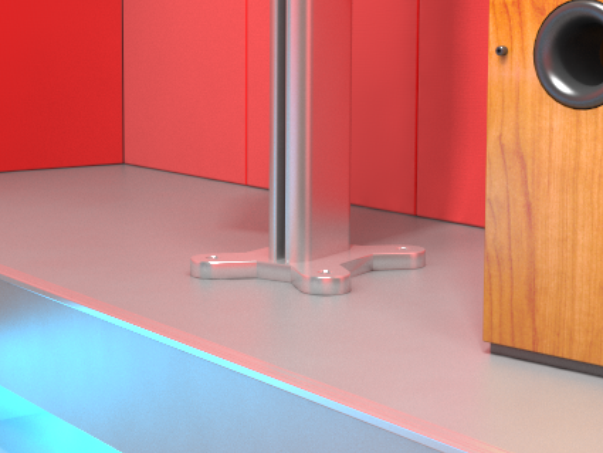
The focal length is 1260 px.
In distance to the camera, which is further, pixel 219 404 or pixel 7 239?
pixel 7 239

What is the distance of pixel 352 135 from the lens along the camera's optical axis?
2271mm

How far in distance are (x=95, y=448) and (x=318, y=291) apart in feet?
1.40

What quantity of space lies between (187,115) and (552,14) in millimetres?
1611

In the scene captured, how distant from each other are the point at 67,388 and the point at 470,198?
0.81 metres

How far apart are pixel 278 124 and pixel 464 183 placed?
0.55 meters

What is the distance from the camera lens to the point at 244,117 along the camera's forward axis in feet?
8.31

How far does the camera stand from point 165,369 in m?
1.32

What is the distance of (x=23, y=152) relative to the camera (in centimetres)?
278

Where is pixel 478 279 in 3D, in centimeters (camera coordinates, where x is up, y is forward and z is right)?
(-7, 163, 23)

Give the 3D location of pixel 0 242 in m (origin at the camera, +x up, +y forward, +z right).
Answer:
(-0.02, 1.87, -0.45)

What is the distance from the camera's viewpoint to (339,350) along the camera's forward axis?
4.17 feet

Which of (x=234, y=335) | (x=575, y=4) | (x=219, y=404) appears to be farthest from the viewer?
(x=234, y=335)

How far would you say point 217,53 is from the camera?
259cm

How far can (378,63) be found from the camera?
220 cm

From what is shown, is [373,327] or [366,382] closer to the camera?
[366,382]

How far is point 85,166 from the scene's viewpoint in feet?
9.46

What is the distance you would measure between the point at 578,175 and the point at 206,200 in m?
1.24

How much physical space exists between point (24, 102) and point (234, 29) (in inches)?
21.6

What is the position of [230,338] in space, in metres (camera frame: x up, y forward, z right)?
(-0.12, 1.31, -0.07)

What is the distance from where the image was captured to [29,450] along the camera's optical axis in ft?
5.62

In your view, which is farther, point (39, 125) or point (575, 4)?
point (39, 125)

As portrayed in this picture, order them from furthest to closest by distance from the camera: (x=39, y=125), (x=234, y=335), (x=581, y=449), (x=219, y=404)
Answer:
(x=39, y=125) → (x=234, y=335) → (x=219, y=404) → (x=581, y=449)
